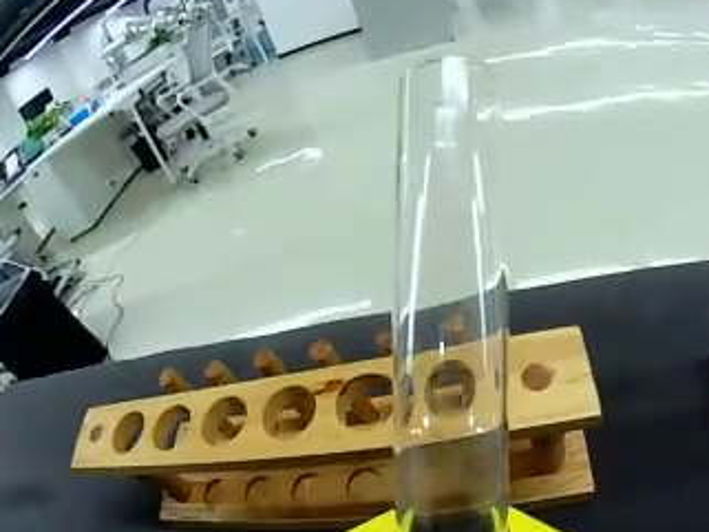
Q1. the spot at 604,155 or the spot at 244,241 nearer to camera
Tell me briefly.
A1. Going with the spot at 604,155.

Q2. How far off is the spot at 679,120 from whoever took this picture? Roughly is fine. Answer in a sentence.
A2. Its depth is about 1.8 metres.

Q3. Is the spot at 294,277 at a shallower depth than the spot at 327,84? Answer yes or no.
A3. yes

Q4. Looking at this photo, would you say the spot at 504,62 is nearer to the camera than the spot at 334,3? Answer yes or no.
A4. yes

Q5. For the log: distance between the spot at 334,3 and the spot at 679,120? Roughly is fine. Answer in a sentence.
A5. They're about 3.6 metres apart.

Q6. How far does the spot at 327,84 sit from the spot at 244,241? Roughly is fine. Tell me briefly.
A6. Somewhere around 1.9 metres.

Q7. The spot at 604,155 from the spot at 504,62, distance? Roughly is fine. Answer in a sentence.
A7. It's about 1.3 metres.

